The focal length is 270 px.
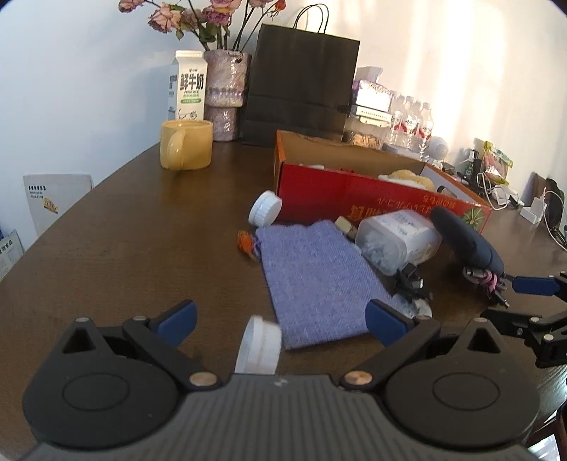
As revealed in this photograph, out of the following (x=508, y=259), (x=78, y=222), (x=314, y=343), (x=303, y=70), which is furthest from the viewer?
(x=303, y=70)

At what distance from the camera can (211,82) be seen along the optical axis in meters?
0.545

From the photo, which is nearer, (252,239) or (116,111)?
(252,239)

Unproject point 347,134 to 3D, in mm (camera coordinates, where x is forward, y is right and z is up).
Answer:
(650, 173, 272)

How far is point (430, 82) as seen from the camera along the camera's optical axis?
0.661 metres

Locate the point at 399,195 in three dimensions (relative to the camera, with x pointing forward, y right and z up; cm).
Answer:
(29.5, 14.1, 5.0)

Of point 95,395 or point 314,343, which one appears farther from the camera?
point 314,343

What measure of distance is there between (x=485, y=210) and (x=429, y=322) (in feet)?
1.114

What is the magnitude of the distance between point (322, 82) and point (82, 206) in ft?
1.907

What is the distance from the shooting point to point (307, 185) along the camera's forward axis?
0.288m

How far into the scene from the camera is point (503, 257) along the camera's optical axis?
0.339 metres

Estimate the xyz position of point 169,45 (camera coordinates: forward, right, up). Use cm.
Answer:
(57.2, -33.1, 55.8)

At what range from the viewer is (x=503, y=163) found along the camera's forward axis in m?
0.775

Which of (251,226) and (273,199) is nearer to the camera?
(273,199)

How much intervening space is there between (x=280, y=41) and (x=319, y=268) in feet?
1.911

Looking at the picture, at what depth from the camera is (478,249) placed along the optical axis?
20.7cm

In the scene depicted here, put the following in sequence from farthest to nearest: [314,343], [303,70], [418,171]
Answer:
[303,70]
[418,171]
[314,343]

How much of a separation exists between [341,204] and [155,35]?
753mm

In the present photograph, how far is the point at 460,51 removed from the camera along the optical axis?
58.9cm

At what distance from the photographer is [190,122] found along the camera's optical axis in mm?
453

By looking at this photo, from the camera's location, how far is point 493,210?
0.580 meters

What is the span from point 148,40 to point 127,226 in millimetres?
682

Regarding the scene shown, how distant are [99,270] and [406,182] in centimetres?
41.8
